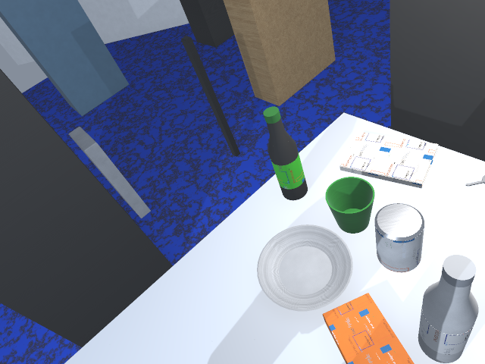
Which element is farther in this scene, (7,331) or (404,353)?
(7,331)

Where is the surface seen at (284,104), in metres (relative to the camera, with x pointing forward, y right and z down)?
(2.388, 0.285, -0.525)

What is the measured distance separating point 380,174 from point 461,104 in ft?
1.254

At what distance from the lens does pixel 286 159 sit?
2.341 ft

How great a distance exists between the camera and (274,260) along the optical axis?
2.315 feet

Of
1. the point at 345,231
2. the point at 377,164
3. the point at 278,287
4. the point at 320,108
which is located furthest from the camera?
the point at 320,108

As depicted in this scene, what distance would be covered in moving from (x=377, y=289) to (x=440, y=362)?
0.450 ft

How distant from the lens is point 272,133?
68.5 cm

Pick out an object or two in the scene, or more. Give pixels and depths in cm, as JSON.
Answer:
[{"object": "cup", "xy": [350, 201], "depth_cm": 72.7}, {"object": "book", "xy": [390, 158], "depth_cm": 78.2}]

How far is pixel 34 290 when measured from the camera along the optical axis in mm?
1298

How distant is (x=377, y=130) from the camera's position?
874 mm

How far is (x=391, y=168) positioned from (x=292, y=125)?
148.4 centimetres

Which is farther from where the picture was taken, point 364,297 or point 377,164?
point 377,164

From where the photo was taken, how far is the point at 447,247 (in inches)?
24.71

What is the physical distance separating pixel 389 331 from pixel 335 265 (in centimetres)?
15.6

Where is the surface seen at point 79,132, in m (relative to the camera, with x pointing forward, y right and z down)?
(1.817, -0.836, -0.255)

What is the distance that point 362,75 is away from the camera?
233.9 centimetres

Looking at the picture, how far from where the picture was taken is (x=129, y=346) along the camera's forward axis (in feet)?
2.249
